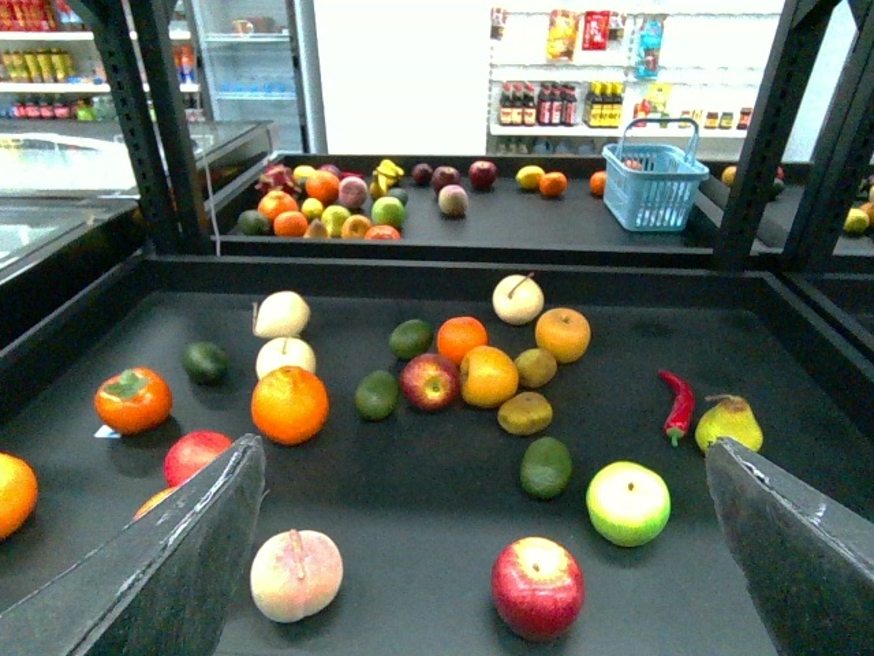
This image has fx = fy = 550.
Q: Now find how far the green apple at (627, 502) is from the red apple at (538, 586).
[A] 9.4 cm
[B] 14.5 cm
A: [B] 14.5 cm
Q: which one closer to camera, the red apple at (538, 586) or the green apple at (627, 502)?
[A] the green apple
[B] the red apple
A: [B] the red apple
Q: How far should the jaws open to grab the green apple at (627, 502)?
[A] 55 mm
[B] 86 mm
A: [B] 86 mm
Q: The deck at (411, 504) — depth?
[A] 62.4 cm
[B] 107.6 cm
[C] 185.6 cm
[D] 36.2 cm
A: [A] 62.4 cm
